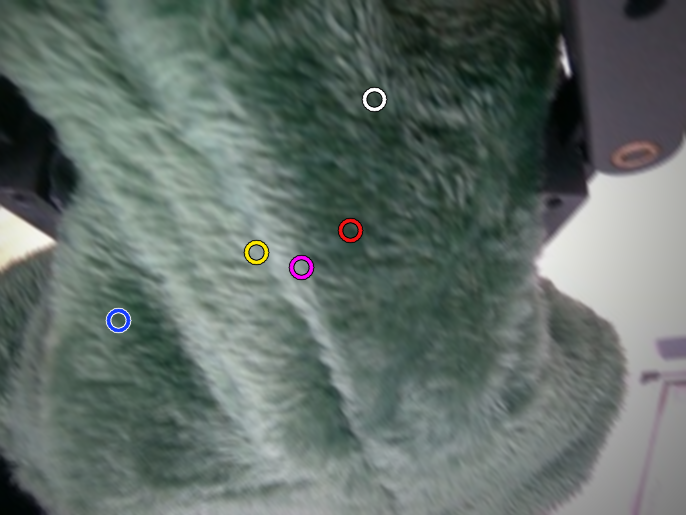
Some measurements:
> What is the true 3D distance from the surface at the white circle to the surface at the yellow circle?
Roughly 2.6 cm.
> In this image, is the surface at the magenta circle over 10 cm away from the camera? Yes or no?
No.
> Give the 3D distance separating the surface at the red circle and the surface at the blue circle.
Roughly 3.6 cm.
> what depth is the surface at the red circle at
Roughly 6.4 cm.
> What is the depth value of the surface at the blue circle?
Roughly 6.9 cm.
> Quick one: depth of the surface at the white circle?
Roughly 6.3 cm.
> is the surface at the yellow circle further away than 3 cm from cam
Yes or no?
Yes.
